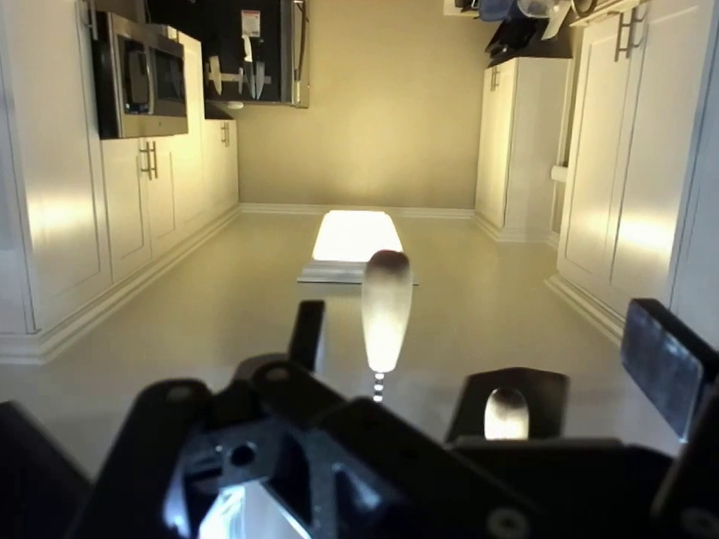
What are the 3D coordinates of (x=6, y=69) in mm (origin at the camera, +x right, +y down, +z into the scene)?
(-857, -486, 1367)

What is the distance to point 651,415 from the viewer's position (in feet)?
4.500

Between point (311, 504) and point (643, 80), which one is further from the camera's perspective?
point (643, 80)

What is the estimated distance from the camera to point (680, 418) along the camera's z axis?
130mm

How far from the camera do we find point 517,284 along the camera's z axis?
244.9 centimetres

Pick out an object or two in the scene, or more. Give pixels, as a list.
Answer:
- larger-looking knob (386,311)
- smaller-looking knob (506,415)

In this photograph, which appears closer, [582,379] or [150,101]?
[582,379]

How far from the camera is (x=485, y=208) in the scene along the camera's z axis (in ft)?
12.297

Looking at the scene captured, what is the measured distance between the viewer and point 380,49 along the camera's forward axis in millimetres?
3709

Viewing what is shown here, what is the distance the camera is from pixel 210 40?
306.8 centimetres

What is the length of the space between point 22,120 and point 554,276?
2.042m

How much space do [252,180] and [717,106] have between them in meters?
2.995

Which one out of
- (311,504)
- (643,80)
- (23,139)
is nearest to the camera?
(311,504)

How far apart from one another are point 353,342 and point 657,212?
101.1 centimetres

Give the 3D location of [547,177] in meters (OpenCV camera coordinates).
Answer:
(1.150, -0.561, 3.322)

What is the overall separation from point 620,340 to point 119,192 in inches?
71.49

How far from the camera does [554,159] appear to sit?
329.6cm

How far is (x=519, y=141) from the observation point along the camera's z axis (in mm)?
3269
